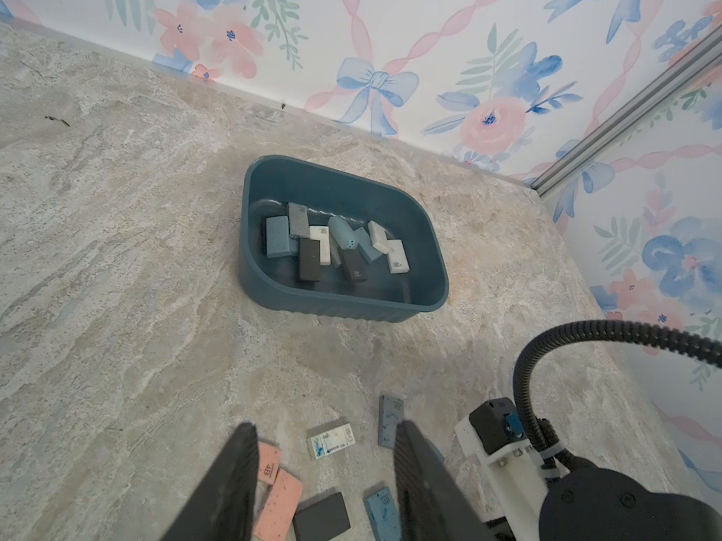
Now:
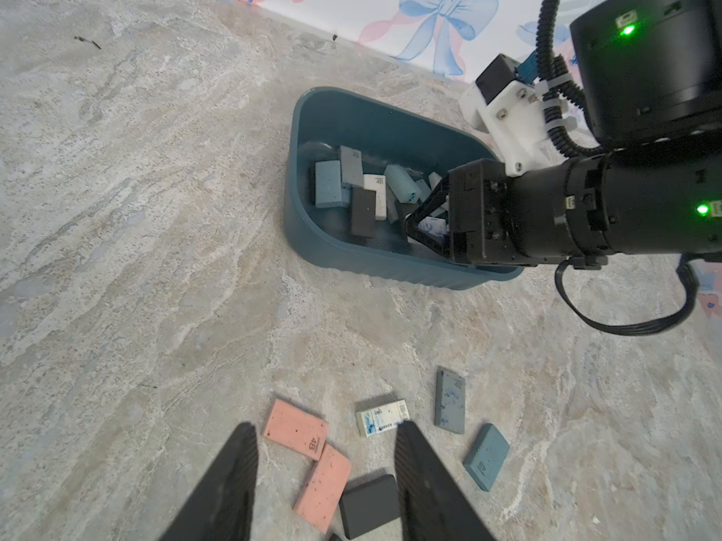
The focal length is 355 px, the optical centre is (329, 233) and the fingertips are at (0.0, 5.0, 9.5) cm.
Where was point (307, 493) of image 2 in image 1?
[263, 515]
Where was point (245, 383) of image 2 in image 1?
[205, 420]
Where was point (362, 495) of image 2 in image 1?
[313, 513]
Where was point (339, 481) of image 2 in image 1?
[292, 502]
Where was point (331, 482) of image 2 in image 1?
[284, 503]
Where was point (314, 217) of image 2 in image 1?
[265, 266]
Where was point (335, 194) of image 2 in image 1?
[284, 244]
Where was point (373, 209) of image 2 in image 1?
[318, 256]
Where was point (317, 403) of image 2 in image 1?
[272, 432]
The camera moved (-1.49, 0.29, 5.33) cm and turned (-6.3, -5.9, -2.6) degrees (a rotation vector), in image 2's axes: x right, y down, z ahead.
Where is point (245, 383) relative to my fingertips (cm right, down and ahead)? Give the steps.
Same point in image 1: (205, 420)
Lens distortion: small, but non-square pixels can throw off triangulation
Depth ≈ 26.3 cm
Right of the camera ≈ -6.2 cm
Down from the camera ≈ 10.4 cm
From the fingertips = (right, down, depth) − fingertips = (-6.2, 10.4, 26.3) − (0.0, 5.0, 9.5) = (-6.2, 5.4, 16.8) cm
Is that point where the fingertips would close? no
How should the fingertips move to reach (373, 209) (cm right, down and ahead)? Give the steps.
Same point in image 1: (318, 256)
Lens distortion: small
With the camera's turn undone = (318, 256) rotated by (6.3, 5.9, 2.6) degrees = (354, 217)
Parallax in x = 354 − 373 = -19 px
Pixels from centre = 354 − 329 = 25 px
Depth = (focal length × move right − pixels from centre × move ahead) ÷ parallax = (355 × (-1.49) − 25 × 5.33) ÷ (-19) = (-528.95 − 133.25) ÷ (-19) = -662.2 ÷ (-19) = 34.9 cm
Right of the camera ≈ 4.3 cm
Down from the camera ≈ -2.2 cm
From the fingertips = (right, down, depth) − fingertips = (4.3, -2.2, 34.9) − (0.0, 5.0, 9.5) = (4.3, -7.2, 25.4) cm
Is that point where the fingertips would close? no
